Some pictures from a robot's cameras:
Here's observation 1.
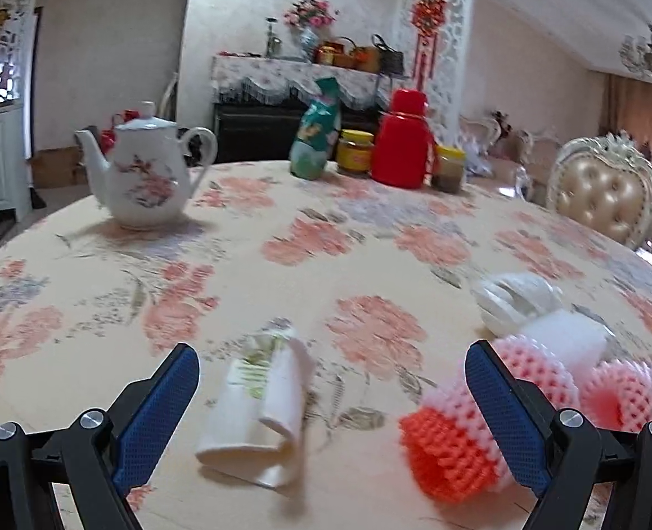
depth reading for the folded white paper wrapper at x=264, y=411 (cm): 14.8
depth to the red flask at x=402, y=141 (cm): 76.4
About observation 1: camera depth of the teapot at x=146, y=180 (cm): 38.4
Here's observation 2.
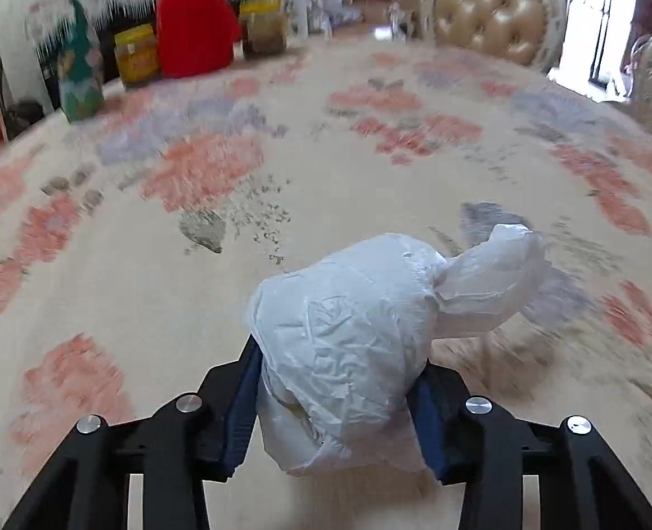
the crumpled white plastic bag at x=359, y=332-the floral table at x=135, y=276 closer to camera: crumpled white plastic bag
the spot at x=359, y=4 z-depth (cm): 261.2
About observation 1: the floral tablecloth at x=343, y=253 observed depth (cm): 43.8
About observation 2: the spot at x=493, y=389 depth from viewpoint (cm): 14.3
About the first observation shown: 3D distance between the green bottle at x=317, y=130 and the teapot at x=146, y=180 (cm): 43.8
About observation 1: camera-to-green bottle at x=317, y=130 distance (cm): 72.0
